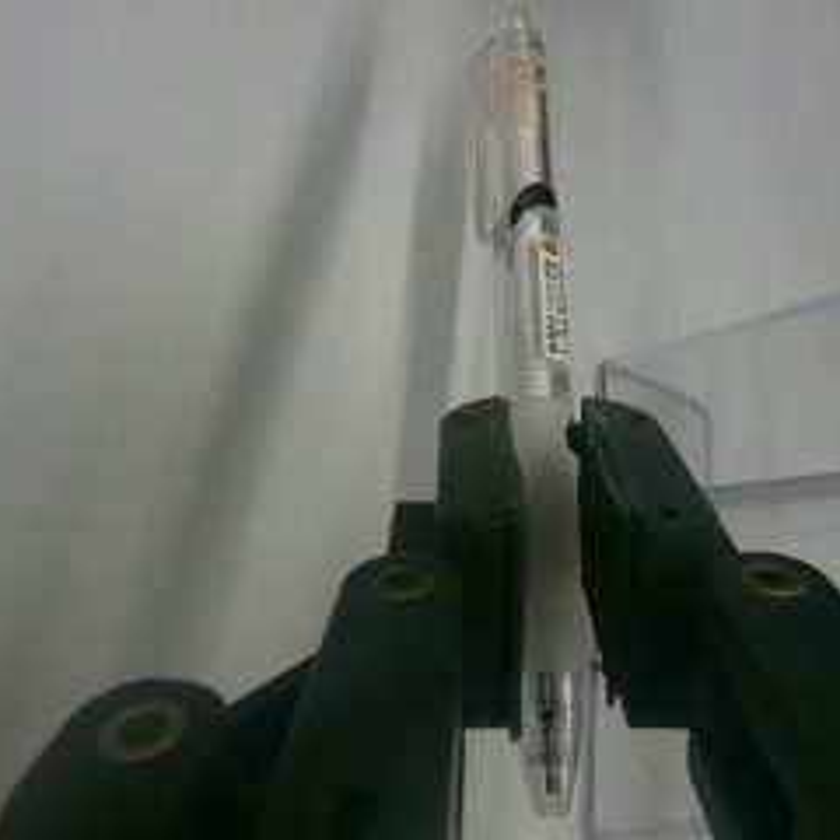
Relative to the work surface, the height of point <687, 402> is 26 mm.
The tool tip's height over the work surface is 54 mm.
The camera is 131 mm above the work surface.
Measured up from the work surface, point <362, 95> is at 0 mm.
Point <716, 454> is 35 mm above the work surface.
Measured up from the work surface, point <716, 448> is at 35 mm.
